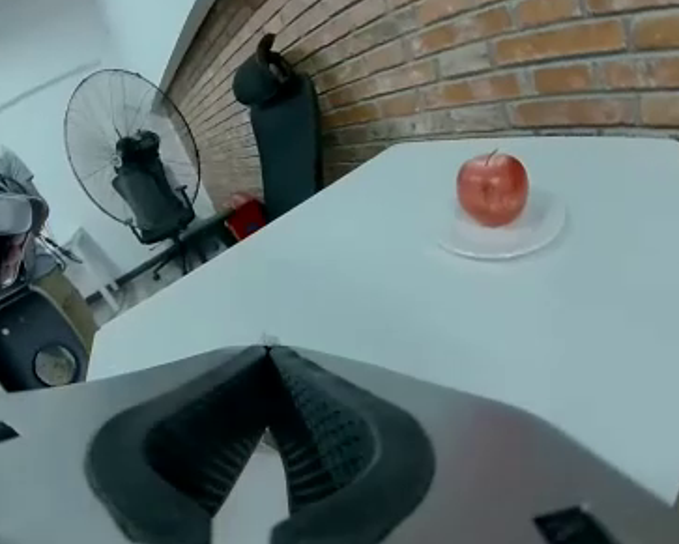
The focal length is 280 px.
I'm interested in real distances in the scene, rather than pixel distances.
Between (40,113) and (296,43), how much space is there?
8.774 feet

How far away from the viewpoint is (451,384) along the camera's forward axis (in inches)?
8.41

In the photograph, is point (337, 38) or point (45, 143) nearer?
point (337, 38)

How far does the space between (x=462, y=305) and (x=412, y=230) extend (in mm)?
147

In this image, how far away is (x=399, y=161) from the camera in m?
0.605

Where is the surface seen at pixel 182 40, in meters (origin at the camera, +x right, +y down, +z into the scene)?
(-0.677, -1.051, 0.876)

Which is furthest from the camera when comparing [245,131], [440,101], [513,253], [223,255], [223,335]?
[245,131]

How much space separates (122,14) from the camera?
1.040 metres

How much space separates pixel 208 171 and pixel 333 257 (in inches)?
85.22

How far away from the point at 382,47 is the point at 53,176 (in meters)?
2.906

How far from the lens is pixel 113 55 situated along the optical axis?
1578 mm

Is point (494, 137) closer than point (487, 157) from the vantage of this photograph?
No

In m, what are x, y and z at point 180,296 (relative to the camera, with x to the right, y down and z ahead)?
(-0.260, 0.050, 0.428)

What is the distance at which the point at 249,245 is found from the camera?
0.506 m

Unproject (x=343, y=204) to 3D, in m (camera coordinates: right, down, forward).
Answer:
(0.009, -0.124, 0.523)

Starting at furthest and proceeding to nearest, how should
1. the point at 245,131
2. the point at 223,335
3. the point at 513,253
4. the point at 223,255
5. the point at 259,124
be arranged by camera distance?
the point at 245,131
the point at 259,124
the point at 223,255
the point at 223,335
the point at 513,253

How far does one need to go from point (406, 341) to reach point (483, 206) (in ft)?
0.562

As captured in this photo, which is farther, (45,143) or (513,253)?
(45,143)

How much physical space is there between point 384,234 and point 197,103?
5.690 feet

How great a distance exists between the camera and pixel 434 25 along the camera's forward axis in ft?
1.472

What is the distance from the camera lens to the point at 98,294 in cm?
217.2

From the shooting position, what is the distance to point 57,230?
1.803 meters

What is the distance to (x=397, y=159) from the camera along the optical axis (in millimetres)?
612
